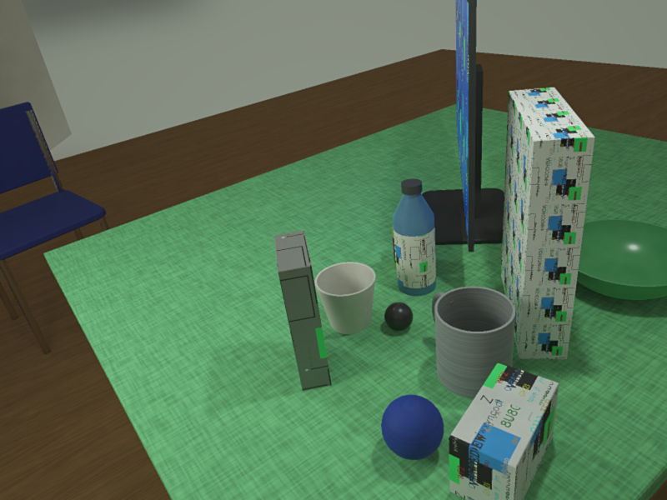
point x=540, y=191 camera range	566 mm.
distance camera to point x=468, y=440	490 mm.
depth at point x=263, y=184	1310 mm.
